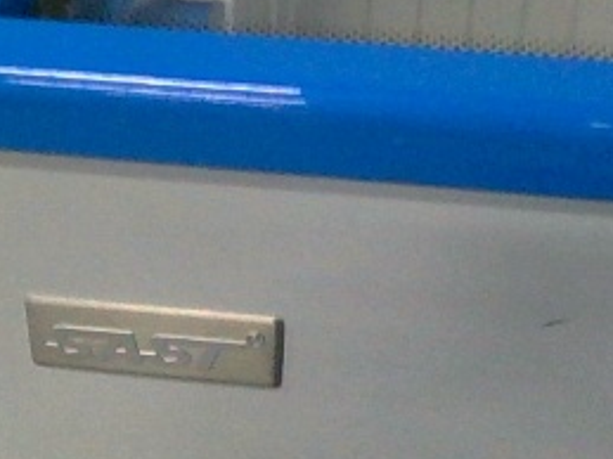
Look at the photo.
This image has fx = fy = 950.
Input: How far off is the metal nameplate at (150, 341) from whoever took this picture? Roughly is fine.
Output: About 0.27 m
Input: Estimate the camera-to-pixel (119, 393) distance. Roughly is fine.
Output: About 0.28 m
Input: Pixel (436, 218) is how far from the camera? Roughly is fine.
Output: About 0.24 m
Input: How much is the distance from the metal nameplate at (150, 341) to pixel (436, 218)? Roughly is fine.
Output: About 0.09 m
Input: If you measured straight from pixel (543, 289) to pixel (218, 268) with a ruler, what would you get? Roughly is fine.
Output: About 0.08 m
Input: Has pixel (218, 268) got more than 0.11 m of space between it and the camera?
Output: Yes
